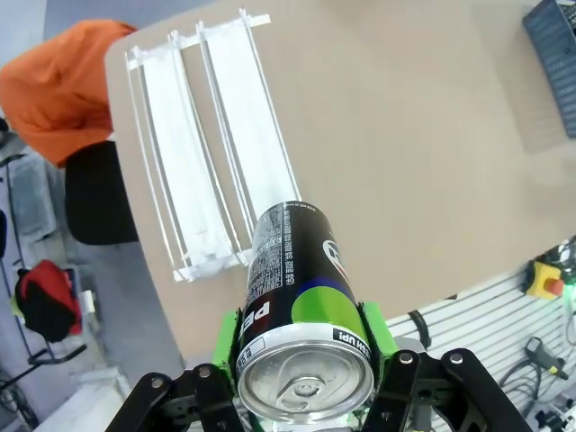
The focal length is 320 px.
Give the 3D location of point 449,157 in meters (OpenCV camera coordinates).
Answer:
(0.255, -0.123, 0.484)

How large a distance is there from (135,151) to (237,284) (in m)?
0.269

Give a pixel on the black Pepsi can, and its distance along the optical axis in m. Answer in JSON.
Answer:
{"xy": [301, 307], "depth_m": 0.121}

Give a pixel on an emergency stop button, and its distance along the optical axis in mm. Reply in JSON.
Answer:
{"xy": [544, 279], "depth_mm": 590}

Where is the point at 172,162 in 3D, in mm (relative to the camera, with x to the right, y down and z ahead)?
(-188, -108, 469)

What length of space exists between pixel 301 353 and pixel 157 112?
477 millimetres

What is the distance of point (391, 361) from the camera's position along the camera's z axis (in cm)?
10.4

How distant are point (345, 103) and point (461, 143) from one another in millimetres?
207

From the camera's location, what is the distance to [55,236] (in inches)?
54.55

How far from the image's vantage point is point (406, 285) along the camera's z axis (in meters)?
0.498

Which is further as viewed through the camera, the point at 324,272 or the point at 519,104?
the point at 519,104

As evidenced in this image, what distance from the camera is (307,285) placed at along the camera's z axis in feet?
0.436

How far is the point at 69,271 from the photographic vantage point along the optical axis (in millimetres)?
1260

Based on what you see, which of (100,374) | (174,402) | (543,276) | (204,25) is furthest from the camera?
(100,374)

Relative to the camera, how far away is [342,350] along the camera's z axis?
109mm

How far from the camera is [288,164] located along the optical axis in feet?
1.554

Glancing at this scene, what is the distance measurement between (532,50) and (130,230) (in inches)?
48.04

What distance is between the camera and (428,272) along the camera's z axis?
1.632ft

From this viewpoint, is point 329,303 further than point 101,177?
No
